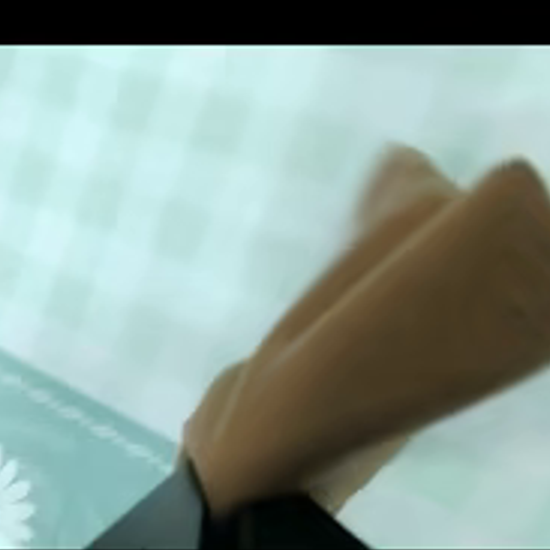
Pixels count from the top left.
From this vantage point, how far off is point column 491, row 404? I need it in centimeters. 40 cm.
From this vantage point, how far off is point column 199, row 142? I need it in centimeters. 49 cm.
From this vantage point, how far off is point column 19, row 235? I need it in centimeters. 55 cm.
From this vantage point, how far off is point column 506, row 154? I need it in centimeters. 40 cm.
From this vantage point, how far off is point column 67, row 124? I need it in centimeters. 54 cm.
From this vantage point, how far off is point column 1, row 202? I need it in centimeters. 56 cm.
